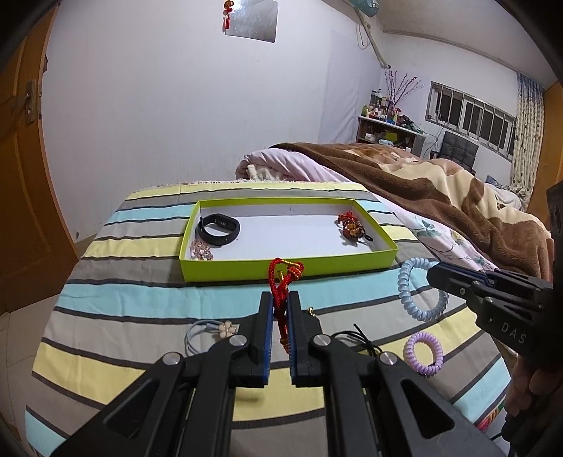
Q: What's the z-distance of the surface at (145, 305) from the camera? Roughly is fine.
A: 199 mm
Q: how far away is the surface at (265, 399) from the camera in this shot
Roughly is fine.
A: 141 mm
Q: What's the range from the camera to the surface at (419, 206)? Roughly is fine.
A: 605 mm
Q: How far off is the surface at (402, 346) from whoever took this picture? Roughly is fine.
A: 182 mm
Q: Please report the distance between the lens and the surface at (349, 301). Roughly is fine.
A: 232 mm
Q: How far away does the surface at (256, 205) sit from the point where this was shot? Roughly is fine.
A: 353 mm
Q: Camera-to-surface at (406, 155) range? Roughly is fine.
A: 1348 mm
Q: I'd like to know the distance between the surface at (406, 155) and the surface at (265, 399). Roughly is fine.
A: 1751 mm
